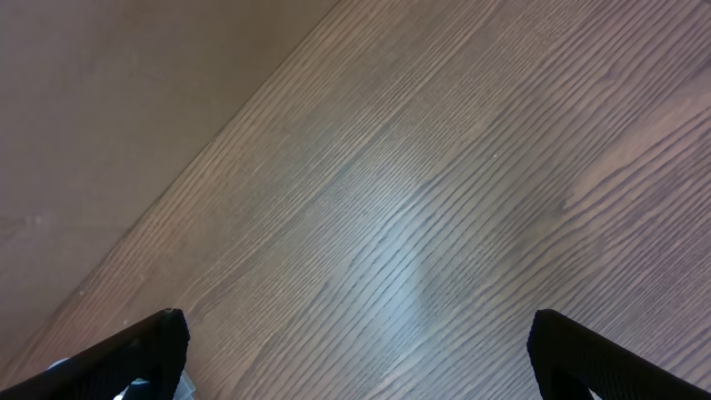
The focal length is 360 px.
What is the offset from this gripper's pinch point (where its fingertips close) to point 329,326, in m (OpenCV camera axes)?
(-0.027, 0.116, 0.332)

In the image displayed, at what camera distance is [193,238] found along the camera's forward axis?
1.606ft

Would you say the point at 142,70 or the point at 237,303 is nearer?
the point at 142,70

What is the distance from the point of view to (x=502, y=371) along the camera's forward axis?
1.228 ft

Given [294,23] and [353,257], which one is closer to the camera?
[353,257]

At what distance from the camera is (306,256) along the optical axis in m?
0.446

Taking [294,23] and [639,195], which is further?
[294,23]

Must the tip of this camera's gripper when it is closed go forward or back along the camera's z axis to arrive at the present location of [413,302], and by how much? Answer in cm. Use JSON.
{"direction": "forward", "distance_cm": 31.2}

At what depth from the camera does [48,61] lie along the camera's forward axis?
0.302m

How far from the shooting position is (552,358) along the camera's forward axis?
3.30 inches

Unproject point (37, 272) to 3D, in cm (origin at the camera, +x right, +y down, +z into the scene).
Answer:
(-40.4, 9.5, 45.7)

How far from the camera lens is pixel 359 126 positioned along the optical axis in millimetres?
453

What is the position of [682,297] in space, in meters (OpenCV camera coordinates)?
(0.319, 0.095, 0.345)

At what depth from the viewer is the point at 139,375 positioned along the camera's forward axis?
0.253 ft

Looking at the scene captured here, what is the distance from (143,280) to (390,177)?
1.216 ft

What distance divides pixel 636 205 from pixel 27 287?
2.380 ft

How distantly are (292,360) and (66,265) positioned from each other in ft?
1.101

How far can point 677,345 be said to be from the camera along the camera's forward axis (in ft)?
1.118

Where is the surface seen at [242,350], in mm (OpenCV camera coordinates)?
(-137, 190, 450)

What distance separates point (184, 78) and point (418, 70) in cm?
27.5

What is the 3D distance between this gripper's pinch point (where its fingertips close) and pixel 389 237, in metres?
0.332

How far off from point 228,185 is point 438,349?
333mm

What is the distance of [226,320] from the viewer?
46.1 cm

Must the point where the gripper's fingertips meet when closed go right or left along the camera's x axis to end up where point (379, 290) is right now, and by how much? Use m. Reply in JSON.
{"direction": "right", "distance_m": 0.032}

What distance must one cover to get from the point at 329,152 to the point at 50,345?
0.501m
